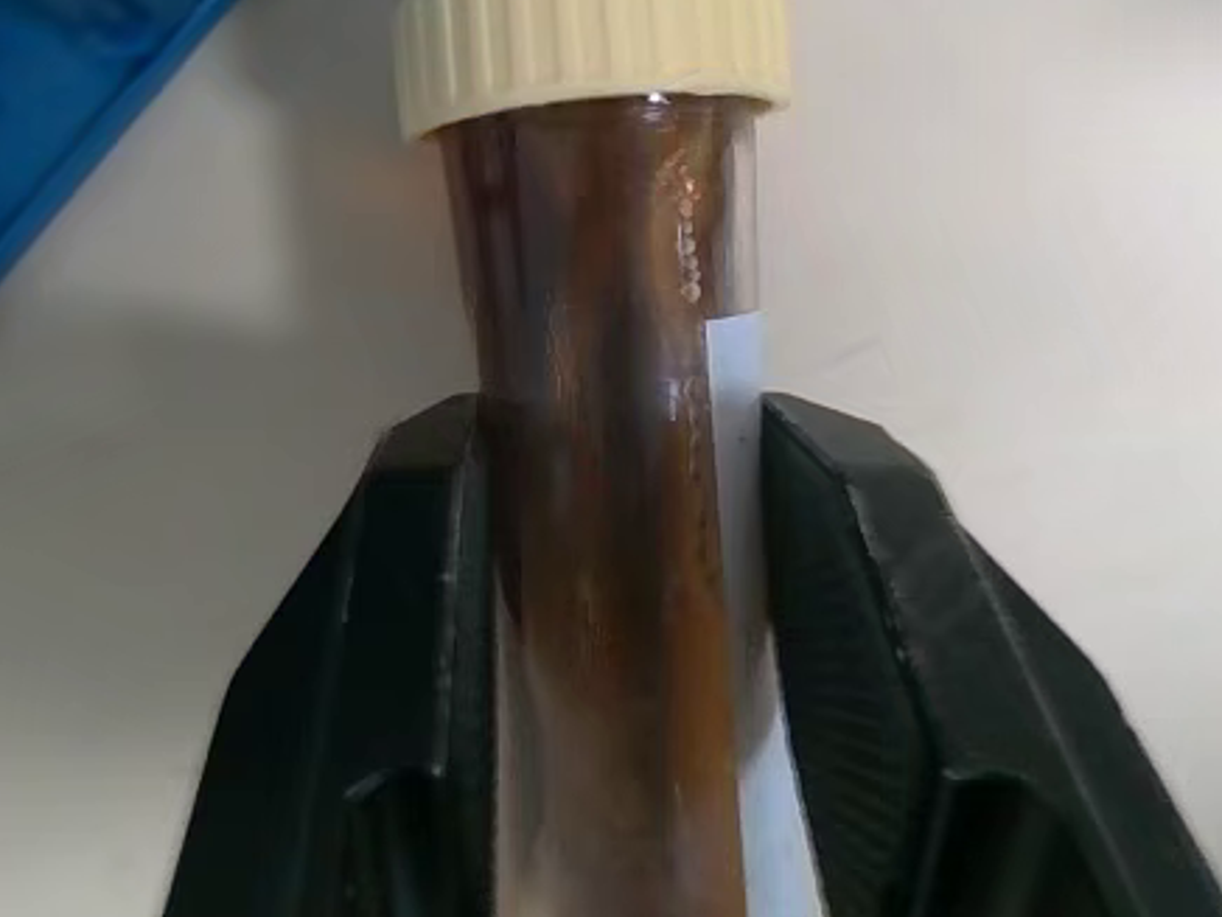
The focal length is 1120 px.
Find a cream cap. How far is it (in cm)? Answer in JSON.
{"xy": [592, 37], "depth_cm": 8.0}
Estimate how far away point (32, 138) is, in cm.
10.3
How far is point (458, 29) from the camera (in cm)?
8.2
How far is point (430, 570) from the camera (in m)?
0.07
